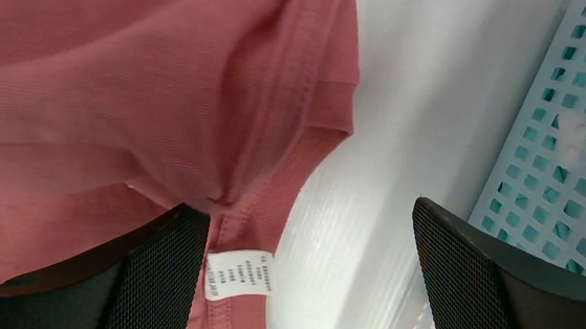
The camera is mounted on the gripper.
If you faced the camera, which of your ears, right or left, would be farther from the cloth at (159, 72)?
left

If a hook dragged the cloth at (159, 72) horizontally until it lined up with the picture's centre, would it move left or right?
right

